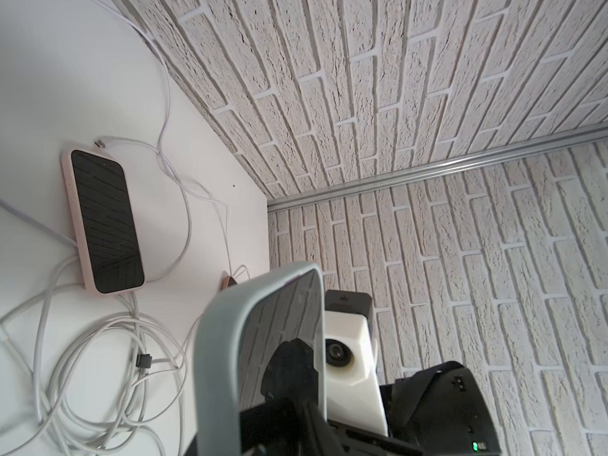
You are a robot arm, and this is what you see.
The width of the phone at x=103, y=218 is 6.6cm.
